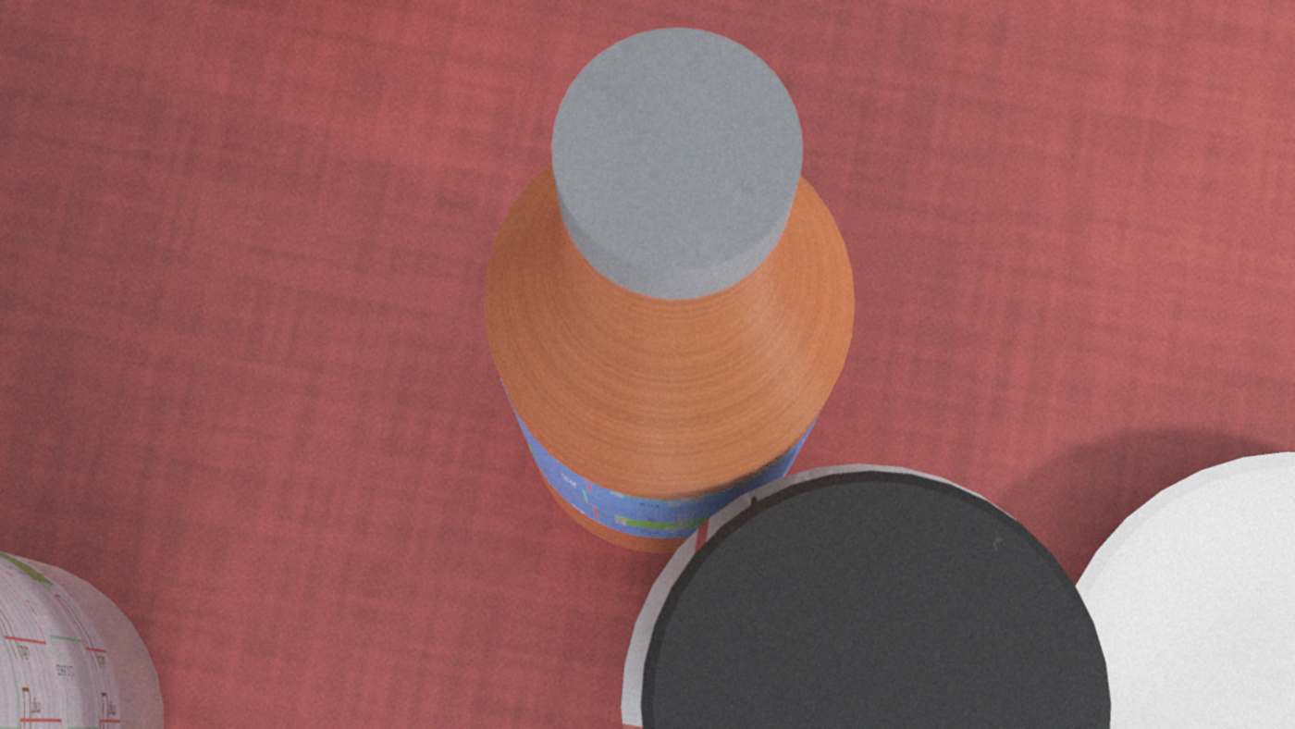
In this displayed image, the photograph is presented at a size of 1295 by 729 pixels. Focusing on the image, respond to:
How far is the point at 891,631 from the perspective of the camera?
34.5 cm

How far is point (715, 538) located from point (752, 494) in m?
0.02

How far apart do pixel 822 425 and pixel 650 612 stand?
132 mm

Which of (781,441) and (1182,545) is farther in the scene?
(1182,545)

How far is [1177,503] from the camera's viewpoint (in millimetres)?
461

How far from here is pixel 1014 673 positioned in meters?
0.34

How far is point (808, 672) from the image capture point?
1.127ft

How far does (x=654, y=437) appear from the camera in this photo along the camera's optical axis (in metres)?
0.33

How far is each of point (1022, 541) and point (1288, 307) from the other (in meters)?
0.17

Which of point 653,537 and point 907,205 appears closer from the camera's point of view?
point 653,537

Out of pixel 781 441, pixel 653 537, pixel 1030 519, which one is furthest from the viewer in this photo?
pixel 1030 519

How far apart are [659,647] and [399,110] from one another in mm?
194

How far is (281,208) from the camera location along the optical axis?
49.4 cm

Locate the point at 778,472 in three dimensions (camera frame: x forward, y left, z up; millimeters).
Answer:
(398, -24, -20)

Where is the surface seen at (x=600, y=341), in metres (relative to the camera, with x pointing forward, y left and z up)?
(0.312, 0.007, 0.003)

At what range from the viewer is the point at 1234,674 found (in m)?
0.47

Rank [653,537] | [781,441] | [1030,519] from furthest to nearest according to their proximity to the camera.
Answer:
1. [1030,519]
2. [653,537]
3. [781,441]

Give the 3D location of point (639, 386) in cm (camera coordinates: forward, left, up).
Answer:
(31.8, 0.1, -0.3)

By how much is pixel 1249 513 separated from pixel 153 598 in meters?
0.24

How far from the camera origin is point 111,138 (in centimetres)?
49.7

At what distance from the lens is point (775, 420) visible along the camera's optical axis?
33.7cm

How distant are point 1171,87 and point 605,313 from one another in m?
0.24
